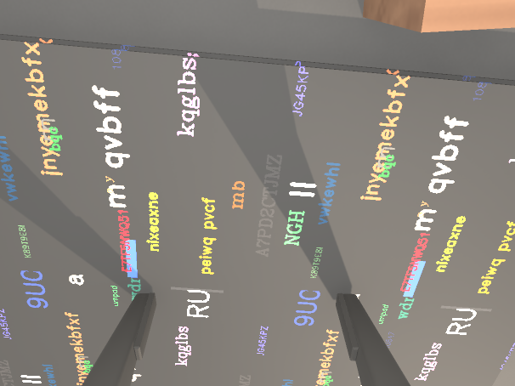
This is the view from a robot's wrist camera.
Would the tool's pointing direction hit within 50mm of pixel (x=452, y=35)? Answer: No.
the move, not forward, that aims the claw at the book (millimeters)? Answer: Left by 4mm; up by 34mm.
What lateral offset do the fingertips have to make up to be aligned with pixel (x=109, y=14) (millimeters)? Answer: Left by 38mm.
